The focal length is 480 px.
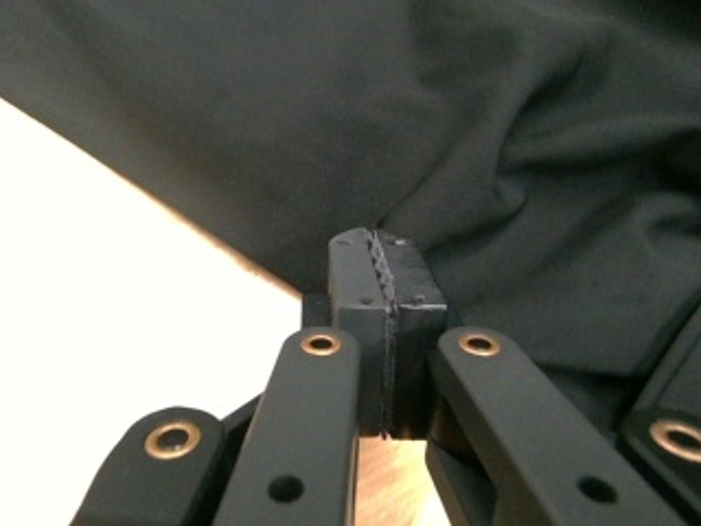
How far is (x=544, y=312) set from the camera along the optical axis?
0.412 feet

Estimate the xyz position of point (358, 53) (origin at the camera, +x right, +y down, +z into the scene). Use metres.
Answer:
(0.002, -0.067, 0.153)

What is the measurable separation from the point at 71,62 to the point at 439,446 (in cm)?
13.7

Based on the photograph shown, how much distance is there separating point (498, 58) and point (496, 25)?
0.012 meters

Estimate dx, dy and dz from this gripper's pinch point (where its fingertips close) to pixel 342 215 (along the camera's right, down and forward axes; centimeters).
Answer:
(-0.5, -1.5, 1.9)

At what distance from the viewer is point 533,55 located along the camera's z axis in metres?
0.156

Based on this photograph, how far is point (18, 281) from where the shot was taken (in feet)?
0.380

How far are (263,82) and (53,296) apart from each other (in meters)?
0.082

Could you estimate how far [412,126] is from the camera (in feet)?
0.473

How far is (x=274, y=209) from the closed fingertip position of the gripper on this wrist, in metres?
0.032

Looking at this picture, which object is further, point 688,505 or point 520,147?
point 520,147

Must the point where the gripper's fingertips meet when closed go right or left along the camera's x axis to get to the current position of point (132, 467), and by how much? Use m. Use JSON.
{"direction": "left", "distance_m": 0.028}

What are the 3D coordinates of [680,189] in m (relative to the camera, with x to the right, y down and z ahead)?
(0.112, -0.025, 0.168)

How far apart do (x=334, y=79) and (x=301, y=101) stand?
0.015m

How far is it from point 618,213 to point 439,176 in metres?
0.061

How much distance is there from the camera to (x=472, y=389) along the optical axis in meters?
0.066

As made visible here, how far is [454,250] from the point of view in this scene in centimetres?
13.0

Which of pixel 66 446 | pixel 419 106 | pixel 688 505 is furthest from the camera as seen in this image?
pixel 419 106

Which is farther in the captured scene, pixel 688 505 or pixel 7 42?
pixel 7 42

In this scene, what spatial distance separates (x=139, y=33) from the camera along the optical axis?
0.426 ft

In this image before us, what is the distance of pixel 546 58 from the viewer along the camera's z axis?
15.9 centimetres

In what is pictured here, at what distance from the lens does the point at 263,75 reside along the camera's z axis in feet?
0.451

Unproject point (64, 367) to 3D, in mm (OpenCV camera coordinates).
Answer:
(-69, 25, 110)

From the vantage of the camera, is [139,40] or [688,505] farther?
[139,40]

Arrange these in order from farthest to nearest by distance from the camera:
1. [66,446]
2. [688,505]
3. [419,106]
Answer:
[419,106]
[66,446]
[688,505]

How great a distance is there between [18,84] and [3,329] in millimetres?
70

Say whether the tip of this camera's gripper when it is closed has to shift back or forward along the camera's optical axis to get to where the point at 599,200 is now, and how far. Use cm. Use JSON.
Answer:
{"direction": "forward", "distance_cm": 4.0}
